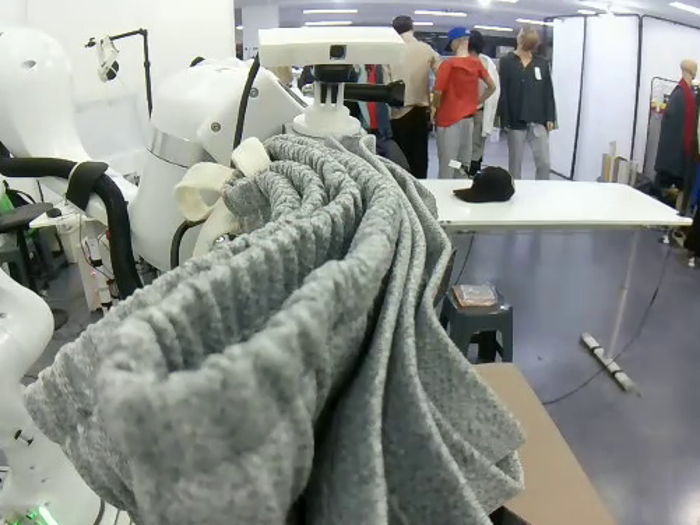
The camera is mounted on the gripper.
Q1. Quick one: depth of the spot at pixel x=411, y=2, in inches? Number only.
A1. 218.7

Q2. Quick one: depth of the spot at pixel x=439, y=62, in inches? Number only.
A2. 146.8

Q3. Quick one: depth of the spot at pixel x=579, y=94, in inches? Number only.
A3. 208.5

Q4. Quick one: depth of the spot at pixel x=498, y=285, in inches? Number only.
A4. 122.2

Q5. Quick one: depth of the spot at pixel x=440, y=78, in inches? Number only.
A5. 141.4

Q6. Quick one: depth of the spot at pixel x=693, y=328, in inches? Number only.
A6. 97.3

